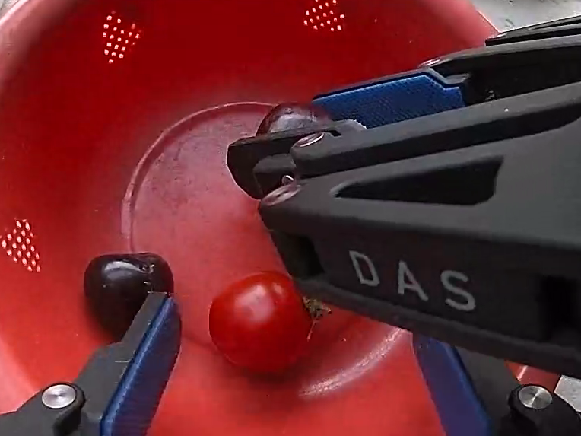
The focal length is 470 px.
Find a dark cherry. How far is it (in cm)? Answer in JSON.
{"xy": [124, 287], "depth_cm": 13.0}
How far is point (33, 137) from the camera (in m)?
0.127
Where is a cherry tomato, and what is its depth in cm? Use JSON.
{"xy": [261, 323], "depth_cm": 13.2}
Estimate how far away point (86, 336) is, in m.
0.126
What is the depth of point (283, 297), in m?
0.136
